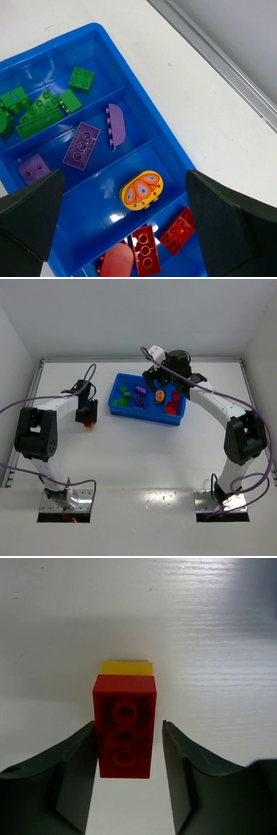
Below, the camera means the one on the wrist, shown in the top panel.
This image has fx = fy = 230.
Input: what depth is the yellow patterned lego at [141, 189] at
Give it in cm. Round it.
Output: roughly 31 centimeters
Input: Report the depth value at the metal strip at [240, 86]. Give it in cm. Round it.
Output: roughly 41 centimeters
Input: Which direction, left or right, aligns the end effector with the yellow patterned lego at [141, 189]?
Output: right
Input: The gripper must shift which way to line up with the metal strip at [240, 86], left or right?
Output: right
